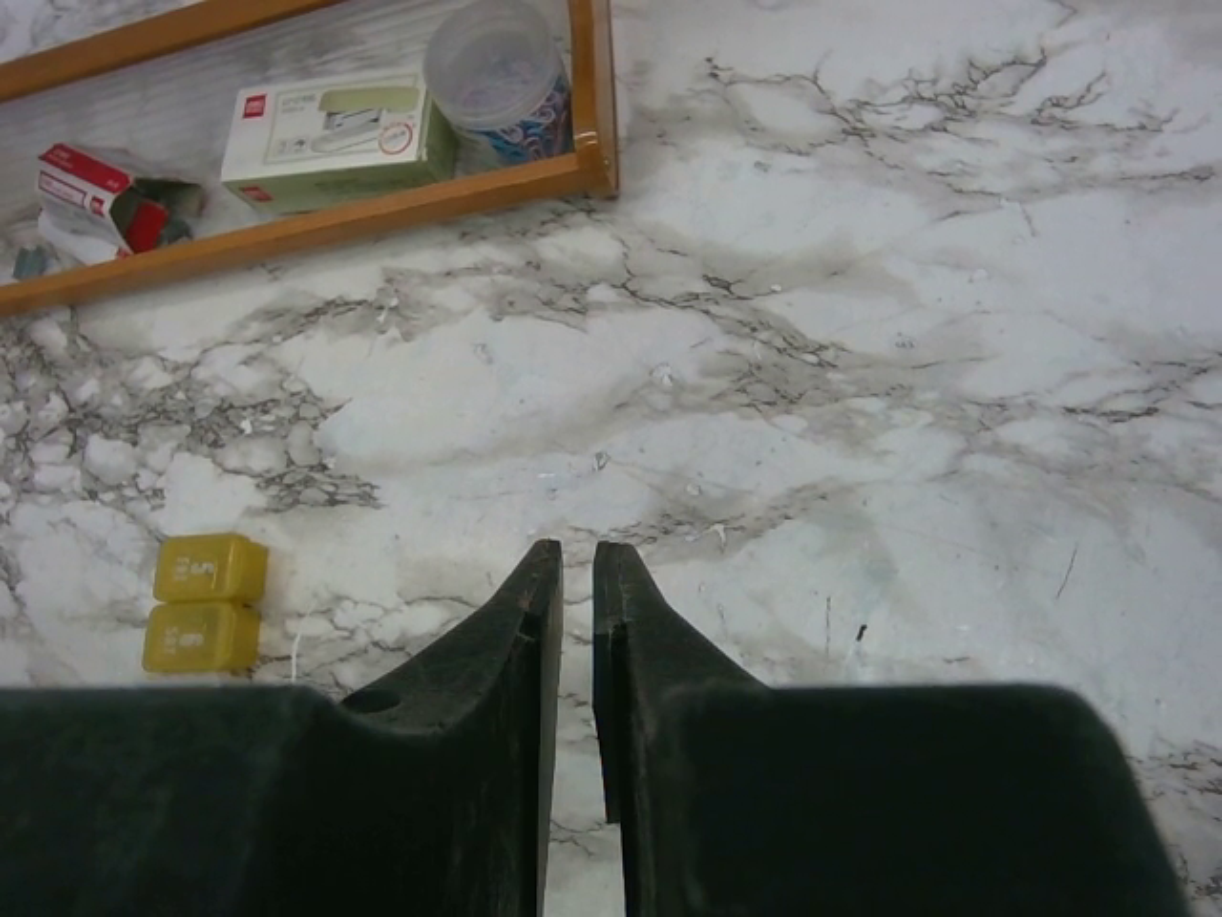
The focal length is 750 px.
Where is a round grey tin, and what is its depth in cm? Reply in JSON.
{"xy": [501, 65], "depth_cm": 32.5}
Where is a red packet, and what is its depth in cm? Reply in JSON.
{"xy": [88, 191], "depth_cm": 38.0}
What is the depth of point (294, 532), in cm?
34.3
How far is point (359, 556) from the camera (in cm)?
33.1
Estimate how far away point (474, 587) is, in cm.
31.3
